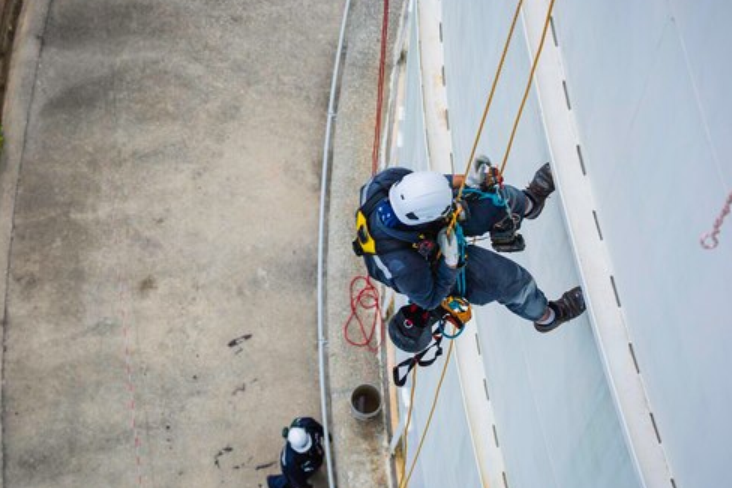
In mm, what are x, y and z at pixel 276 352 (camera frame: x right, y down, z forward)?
(-959, 1160, 9952)

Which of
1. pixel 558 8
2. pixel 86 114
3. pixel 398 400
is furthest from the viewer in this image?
pixel 86 114

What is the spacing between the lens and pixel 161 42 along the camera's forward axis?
11426 mm

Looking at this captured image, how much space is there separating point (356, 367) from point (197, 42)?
4606 millimetres

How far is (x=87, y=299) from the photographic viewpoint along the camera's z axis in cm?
1003

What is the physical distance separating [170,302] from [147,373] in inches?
31.6

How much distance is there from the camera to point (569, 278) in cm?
470

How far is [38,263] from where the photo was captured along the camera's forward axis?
33.6 feet

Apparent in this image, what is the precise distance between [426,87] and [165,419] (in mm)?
4636

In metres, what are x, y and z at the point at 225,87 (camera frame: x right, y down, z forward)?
(-1.70, -1.89, 11.25)

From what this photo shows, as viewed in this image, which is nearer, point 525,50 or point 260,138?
point 525,50

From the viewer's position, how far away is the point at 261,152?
35.8ft

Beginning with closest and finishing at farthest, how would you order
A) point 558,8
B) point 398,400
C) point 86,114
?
1. point 558,8
2. point 398,400
3. point 86,114

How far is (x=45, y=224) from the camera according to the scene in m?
10.4

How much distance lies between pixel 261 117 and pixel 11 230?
123 inches

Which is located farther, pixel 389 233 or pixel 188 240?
pixel 188 240

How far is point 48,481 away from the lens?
934 centimetres

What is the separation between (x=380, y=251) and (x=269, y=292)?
206 inches

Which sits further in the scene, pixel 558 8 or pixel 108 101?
pixel 108 101

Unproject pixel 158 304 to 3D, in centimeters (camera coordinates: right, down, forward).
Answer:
(-225, 65, 1005)

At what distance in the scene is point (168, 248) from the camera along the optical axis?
33.9ft

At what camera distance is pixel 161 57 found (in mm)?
11347

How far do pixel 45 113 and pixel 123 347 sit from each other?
3.13 metres
